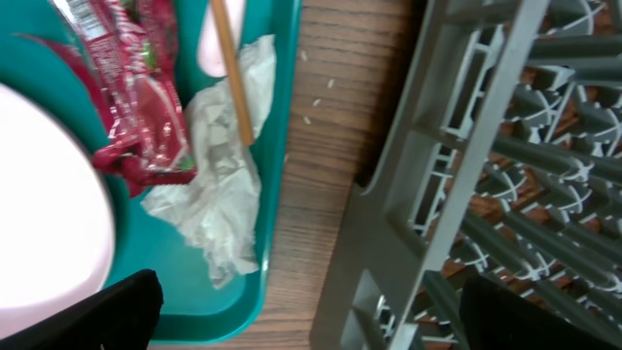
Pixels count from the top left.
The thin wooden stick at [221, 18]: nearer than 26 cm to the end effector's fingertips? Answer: yes
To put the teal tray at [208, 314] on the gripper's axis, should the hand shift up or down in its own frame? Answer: down
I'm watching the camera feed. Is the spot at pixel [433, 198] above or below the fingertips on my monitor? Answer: above
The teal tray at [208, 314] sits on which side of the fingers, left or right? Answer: left
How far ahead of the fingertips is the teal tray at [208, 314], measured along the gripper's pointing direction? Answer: around 10.3 cm
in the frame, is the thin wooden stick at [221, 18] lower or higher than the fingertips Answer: higher
